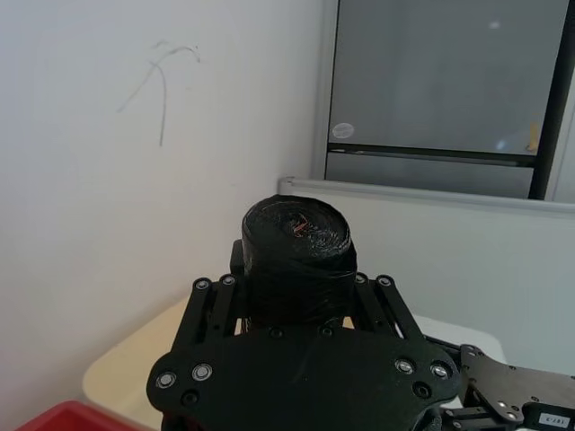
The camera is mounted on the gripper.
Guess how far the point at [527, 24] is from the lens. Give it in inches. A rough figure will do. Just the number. 37
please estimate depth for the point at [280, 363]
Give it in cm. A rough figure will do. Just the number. 10
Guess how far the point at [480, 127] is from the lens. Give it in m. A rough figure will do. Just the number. 1.04
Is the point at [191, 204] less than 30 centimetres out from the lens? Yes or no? no
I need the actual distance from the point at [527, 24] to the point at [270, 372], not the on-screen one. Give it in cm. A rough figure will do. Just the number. 120
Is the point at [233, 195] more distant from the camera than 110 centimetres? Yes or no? no
